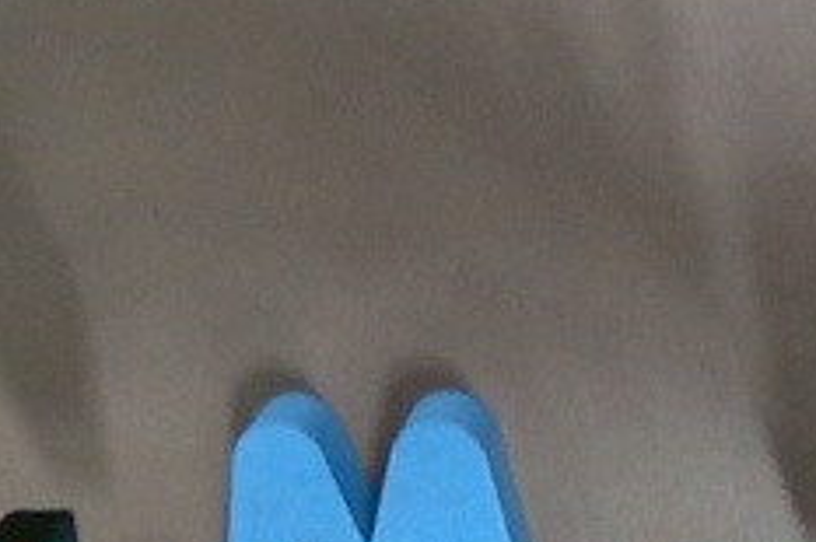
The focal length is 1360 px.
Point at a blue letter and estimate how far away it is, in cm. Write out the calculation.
Pixel: (313, 536)
Opposite edges: (229, 528), (527, 528)
Span in pixels = 527 - 229 = 298 px
Actual span: about 3.6 cm
Distance from the camera = focal length * actual span / span in pixels = 1360 * 3.6 / 298 = 16.4 cm
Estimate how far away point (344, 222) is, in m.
0.159
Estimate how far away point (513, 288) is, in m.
0.158
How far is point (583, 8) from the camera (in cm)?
15.1
